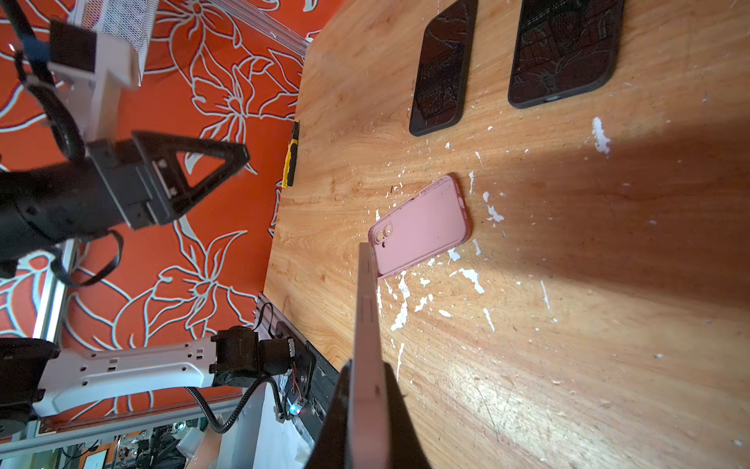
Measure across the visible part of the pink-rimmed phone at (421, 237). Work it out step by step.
Physical span ~ 7.8 cm
Edge pixels: (405, 202), (430, 257)
Apparent span = sqrt((430 - 405)**2 + (257 - 202)**2) = 60 px
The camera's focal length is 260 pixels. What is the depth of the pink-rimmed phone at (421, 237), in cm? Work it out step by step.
Distance = focal length * physical span / apparent span = 260 * 7.8 / 60 = 33.8 cm
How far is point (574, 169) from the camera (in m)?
0.202
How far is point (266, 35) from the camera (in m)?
0.785
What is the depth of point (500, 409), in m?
0.216
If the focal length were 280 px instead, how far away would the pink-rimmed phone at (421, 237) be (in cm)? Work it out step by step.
Distance = focal length * physical span / apparent span = 280 * 7.8 / 60 = 36.4 cm
